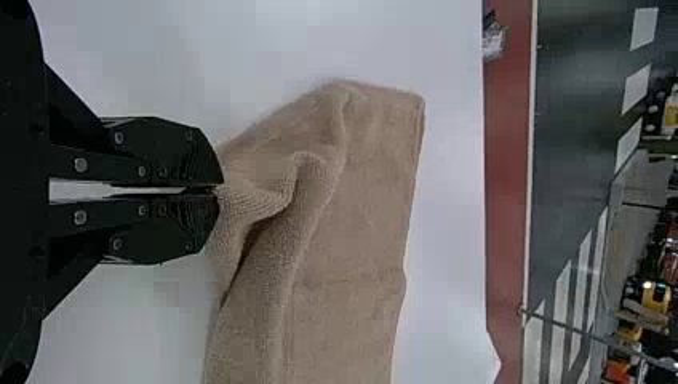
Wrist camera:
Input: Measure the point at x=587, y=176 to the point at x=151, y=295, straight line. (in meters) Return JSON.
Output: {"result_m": 5.270}
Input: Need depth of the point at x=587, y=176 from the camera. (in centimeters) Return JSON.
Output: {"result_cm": 435.3}
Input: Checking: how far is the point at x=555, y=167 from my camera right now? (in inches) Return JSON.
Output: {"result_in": 134.9}
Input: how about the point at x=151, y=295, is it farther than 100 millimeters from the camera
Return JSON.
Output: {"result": true}
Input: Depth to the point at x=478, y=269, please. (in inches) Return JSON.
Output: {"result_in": 22.3}
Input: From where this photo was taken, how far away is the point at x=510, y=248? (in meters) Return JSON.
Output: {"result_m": 2.943}
